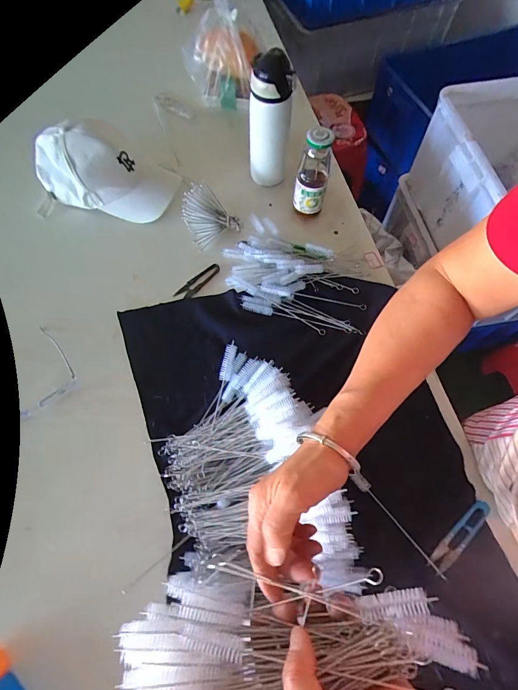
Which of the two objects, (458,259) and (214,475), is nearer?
(458,259)

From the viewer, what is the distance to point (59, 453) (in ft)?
1.73

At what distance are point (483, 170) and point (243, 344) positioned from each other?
587mm

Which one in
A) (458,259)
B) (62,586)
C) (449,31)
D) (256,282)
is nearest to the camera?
(458,259)

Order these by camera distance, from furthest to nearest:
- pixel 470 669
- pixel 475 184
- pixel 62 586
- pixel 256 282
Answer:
pixel 475 184 → pixel 256 282 → pixel 62 586 → pixel 470 669

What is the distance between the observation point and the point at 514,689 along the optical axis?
1.393 ft

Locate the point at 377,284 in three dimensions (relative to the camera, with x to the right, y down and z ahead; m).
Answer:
(0.215, -0.109, 0.641)

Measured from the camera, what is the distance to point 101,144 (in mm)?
680

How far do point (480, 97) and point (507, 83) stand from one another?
7.0 centimetres

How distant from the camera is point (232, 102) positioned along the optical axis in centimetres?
90.5

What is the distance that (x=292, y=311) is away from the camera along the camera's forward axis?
24.54 inches

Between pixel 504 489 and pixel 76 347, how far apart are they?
0.66 meters

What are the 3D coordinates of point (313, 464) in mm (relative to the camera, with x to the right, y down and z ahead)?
(42, 92, 274)

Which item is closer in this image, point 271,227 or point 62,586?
point 62,586

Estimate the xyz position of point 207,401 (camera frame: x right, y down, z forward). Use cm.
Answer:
(-8.2, 8.9, 56.5)

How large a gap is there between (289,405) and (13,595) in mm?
431

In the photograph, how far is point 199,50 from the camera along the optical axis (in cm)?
89.5

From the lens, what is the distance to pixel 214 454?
0.49 m

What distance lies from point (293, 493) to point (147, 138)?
2.754 feet

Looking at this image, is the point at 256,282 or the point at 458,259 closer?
the point at 458,259

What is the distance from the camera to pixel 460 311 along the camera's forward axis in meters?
0.32

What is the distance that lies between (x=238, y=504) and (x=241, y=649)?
0.20 metres

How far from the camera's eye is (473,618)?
1.480 feet
